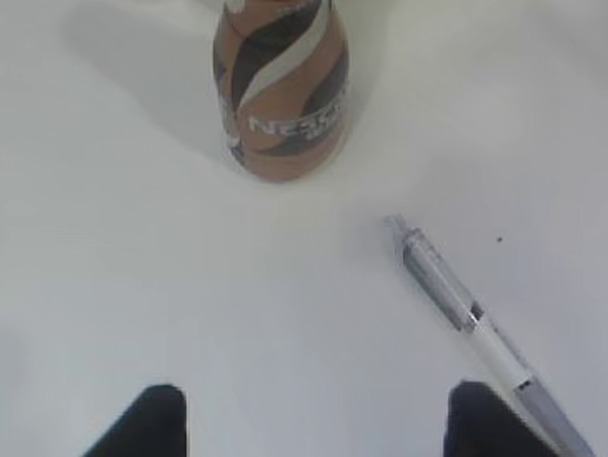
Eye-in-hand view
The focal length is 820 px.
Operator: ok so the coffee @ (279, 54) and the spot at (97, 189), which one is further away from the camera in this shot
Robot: spot at (97, 189)
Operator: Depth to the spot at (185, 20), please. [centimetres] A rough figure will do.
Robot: 43
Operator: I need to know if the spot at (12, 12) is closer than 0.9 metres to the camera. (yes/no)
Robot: Yes
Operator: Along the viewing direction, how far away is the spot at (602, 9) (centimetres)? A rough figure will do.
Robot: 43
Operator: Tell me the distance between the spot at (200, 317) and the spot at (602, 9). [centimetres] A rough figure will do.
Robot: 26
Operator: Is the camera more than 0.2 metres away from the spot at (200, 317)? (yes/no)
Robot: Yes
